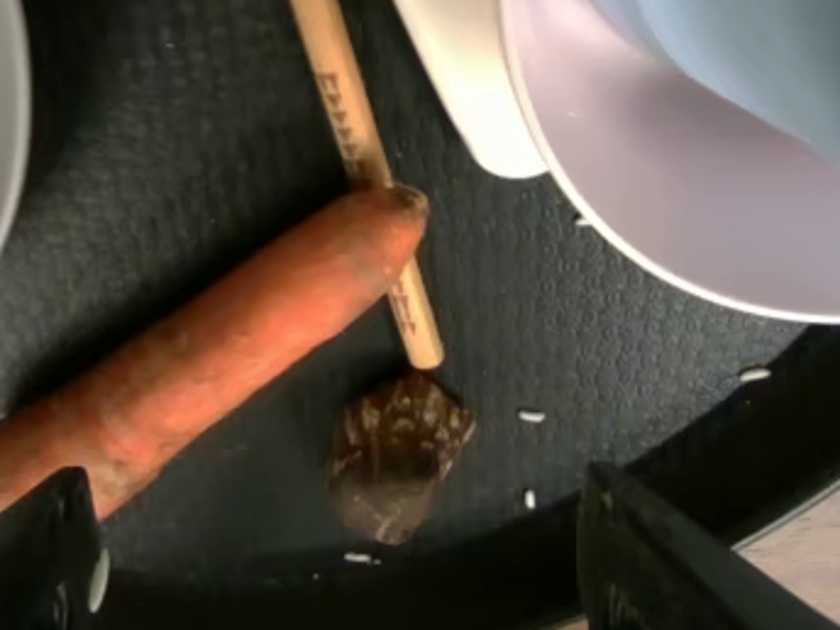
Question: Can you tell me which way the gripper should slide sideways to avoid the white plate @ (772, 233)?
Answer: Left

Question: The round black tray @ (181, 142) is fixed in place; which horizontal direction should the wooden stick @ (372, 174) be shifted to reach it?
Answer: Left

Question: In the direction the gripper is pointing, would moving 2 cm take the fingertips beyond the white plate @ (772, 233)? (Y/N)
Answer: N

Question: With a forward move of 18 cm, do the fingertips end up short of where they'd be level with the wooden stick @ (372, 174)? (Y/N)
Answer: N

